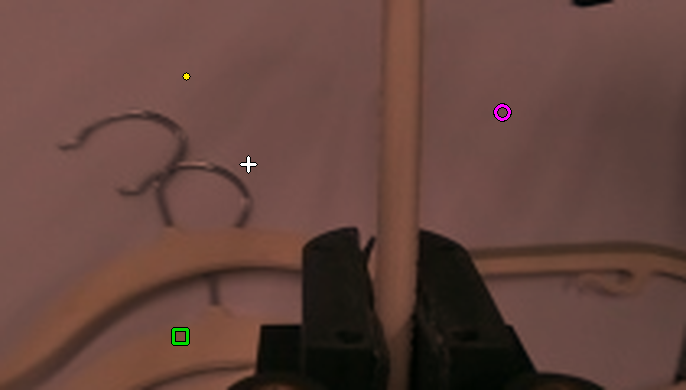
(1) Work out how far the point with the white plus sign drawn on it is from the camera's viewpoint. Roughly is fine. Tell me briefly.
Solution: 304 mm, roughly.
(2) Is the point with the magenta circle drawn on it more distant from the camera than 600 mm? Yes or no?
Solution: no
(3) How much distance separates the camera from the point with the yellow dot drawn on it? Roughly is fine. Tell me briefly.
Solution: Depth: 340 mm.
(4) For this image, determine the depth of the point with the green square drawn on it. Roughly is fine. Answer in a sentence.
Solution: The depth is 240 mm.
